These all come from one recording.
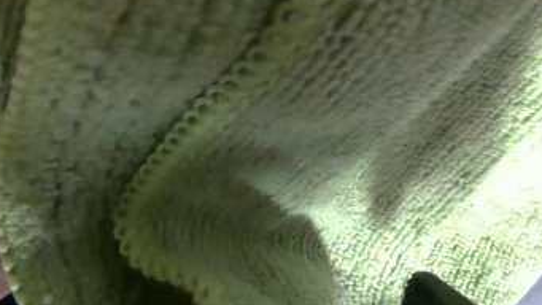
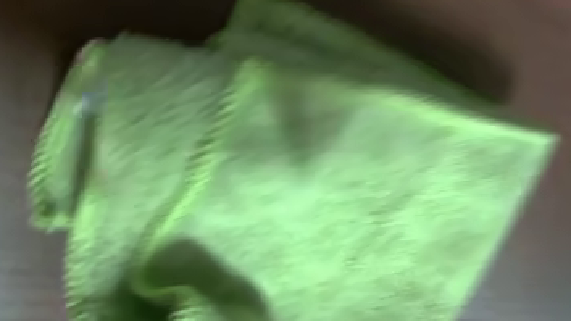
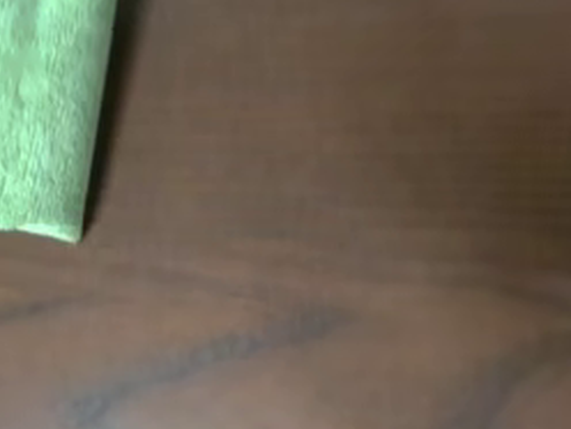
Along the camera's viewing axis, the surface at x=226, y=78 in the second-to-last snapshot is 12cm out.
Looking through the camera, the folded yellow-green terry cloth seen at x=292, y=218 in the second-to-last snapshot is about 14cm away.
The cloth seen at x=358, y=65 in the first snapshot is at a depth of 9cm.
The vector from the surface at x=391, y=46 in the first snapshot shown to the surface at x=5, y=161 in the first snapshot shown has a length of 6cm.
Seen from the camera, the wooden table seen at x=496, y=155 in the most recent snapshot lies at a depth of 28cm.
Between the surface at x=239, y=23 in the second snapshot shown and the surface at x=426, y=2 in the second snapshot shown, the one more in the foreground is the surface at x=239, y=23 in the second snapshot shown.
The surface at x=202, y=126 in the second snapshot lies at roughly 12cm from the camera.
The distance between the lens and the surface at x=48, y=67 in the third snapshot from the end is 6cm.
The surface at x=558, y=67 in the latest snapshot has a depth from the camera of 28cm.
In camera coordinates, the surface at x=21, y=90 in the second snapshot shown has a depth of 13cm.
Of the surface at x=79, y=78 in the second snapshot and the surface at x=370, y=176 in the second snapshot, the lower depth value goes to the surface at x=79, y=78 in the second snapshot.
